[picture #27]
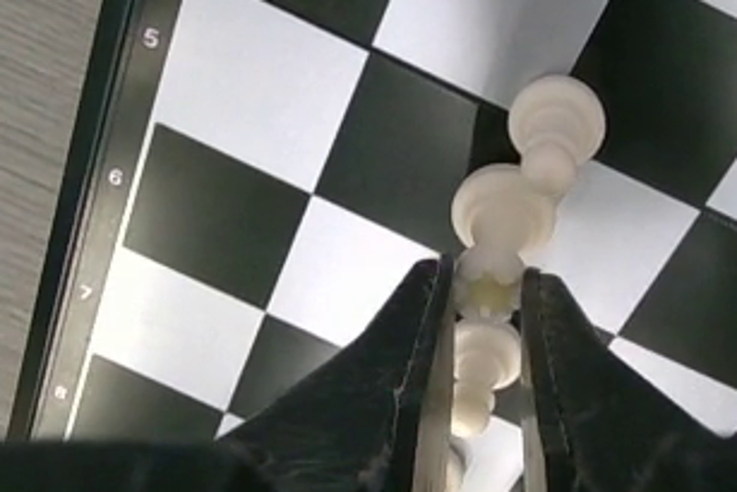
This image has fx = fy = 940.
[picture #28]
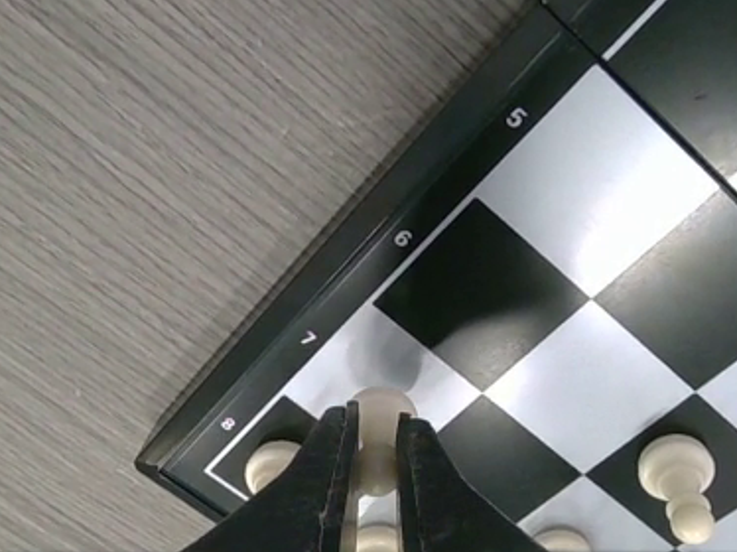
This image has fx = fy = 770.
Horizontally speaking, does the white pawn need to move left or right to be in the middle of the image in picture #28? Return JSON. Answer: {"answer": "left"}
